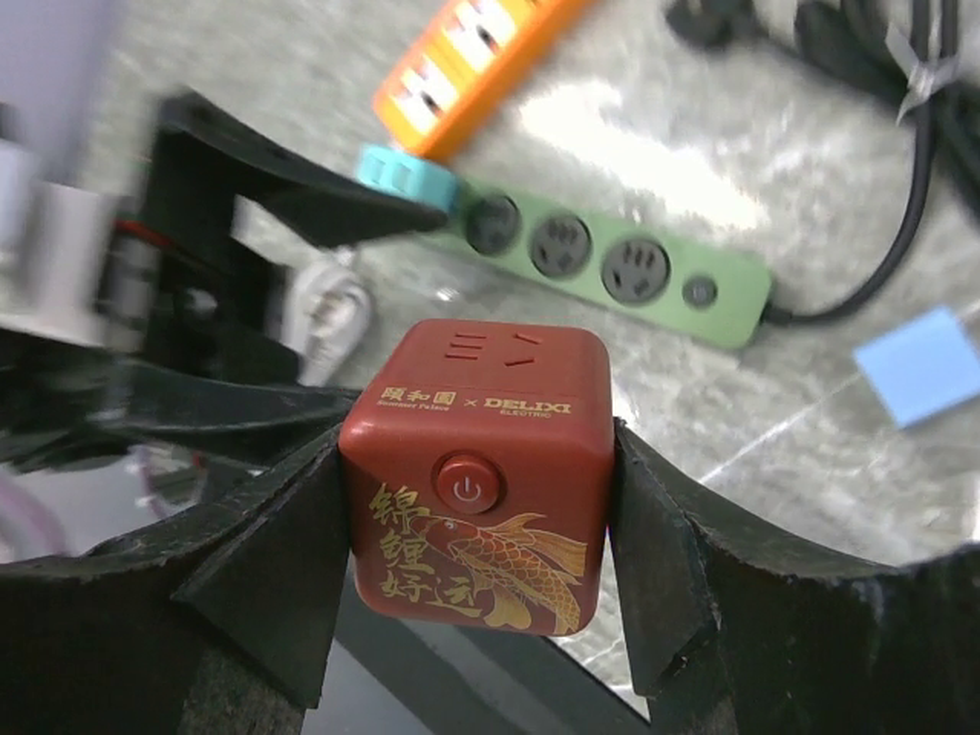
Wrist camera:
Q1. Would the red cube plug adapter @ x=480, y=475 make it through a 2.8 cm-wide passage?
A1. No

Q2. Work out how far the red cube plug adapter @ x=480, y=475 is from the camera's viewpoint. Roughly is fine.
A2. Looks like 12 cm.

